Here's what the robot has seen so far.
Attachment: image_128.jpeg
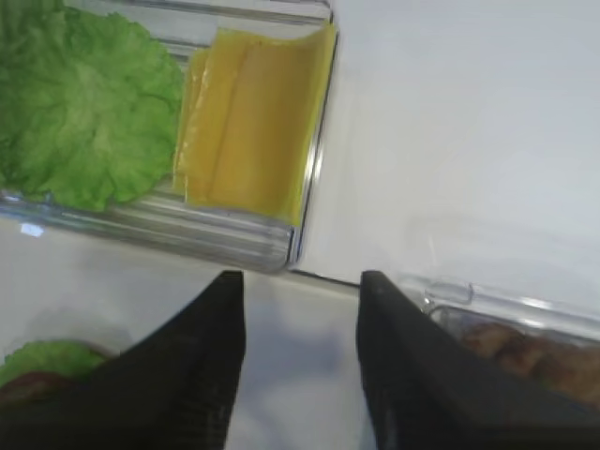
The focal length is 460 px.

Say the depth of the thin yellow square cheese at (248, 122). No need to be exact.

The thin yellow square cheese at (248, 122) sits about 257 millimetres away.

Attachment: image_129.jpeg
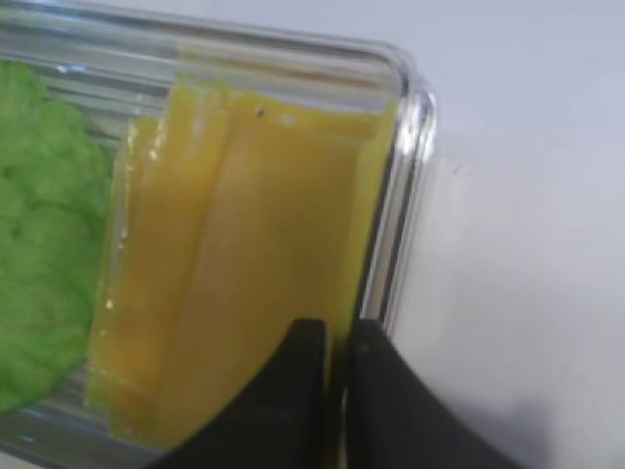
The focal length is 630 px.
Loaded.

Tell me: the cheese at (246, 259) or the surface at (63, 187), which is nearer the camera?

The cheese at (246, 259) is closest.

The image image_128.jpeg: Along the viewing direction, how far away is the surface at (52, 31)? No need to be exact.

The camera is 278 millimetres from the surface at (52, 31).

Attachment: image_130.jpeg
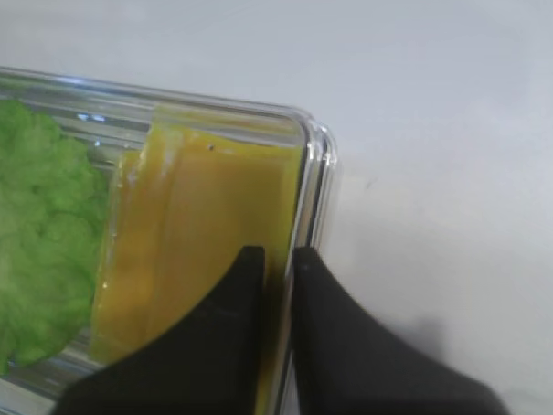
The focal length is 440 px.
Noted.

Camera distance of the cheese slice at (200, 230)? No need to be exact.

160 millimetres from the camera.

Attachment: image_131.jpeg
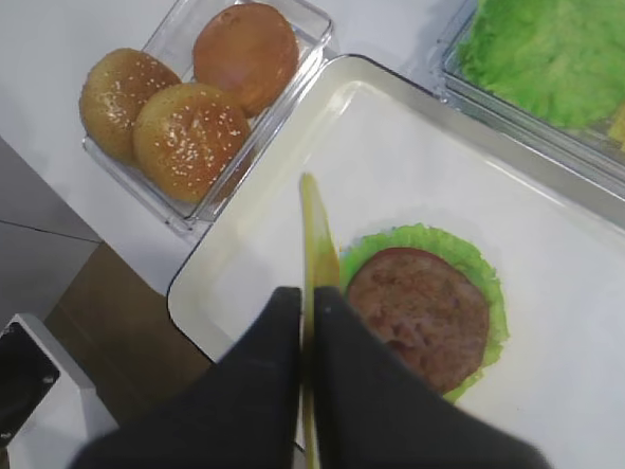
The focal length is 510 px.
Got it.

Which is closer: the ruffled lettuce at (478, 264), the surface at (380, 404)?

It looks like the surface at (380, 404) is nearer.

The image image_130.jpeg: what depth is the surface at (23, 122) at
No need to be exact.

About 189 millimetres from the camera.

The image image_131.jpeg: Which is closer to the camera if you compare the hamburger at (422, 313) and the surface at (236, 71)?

Should be the hamburger at (422, 313).

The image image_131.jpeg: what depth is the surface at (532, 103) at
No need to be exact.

The camera is 331 millimetres from the surface at (532, 103).

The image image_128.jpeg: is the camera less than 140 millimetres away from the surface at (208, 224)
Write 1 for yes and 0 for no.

0

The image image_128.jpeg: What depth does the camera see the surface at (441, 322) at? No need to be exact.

259 millimetres, roughly.

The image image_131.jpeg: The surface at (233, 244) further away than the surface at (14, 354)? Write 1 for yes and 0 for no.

0

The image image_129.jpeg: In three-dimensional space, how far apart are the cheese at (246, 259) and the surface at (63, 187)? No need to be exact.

Somewhere around 68 millimetres.

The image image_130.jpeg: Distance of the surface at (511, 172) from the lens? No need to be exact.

Roughly 163 millimetres.

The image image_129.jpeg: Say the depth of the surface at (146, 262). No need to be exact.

Its depth is about 173 millimetres.

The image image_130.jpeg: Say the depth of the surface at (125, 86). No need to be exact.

I'd say 208 millimetres.

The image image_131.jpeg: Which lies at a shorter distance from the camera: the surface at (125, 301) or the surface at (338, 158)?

Looks like the surface at (338, 158).

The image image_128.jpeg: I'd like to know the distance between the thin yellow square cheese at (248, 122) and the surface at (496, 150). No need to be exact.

Looks like 146 millimetres.

